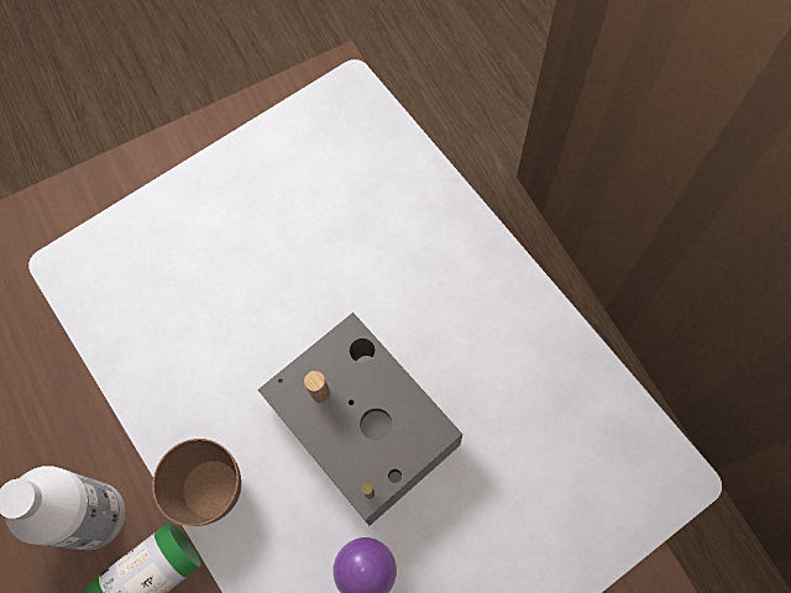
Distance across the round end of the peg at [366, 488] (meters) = 0.009 m
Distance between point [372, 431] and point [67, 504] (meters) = 0.265 m
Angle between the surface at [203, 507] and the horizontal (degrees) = 0 degrees
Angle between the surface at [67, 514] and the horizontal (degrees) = 59 degrees
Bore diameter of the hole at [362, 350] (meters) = 0.024 m
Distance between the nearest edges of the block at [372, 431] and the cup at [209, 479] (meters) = 0.054 m
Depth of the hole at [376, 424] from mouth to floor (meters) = 0.014 m
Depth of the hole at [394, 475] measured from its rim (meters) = 0.018 m
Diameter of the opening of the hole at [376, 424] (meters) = 0.029 m
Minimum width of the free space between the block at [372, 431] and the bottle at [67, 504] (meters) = 0.165 m
